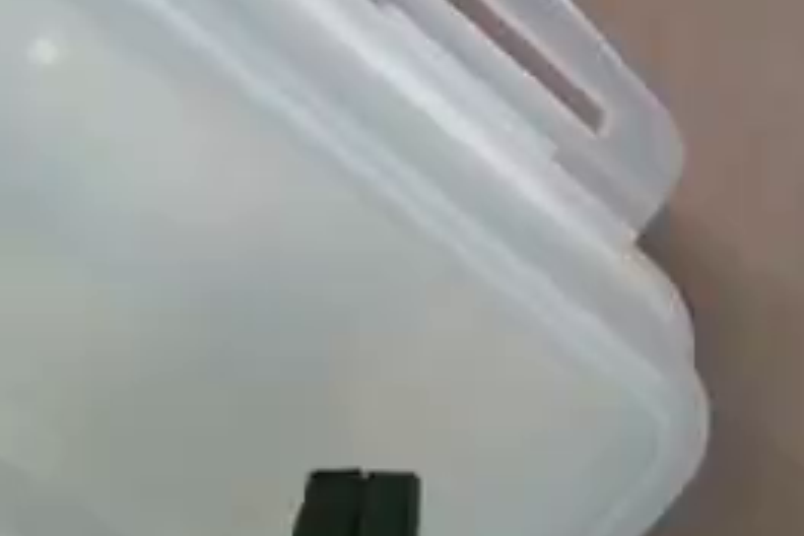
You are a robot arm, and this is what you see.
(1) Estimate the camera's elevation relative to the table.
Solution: Approx. 10.9 in
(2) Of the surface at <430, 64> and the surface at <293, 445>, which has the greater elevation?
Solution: The surface at <430, 64>
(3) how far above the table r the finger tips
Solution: Approx. 5.5 in
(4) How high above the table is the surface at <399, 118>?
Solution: Approx. 4.3 in
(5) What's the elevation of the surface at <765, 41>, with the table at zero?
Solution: Approx. 0.0 in
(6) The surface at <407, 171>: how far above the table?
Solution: Approx. 4.0 in
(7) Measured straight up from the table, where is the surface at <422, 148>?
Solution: Approx. 4.2 in
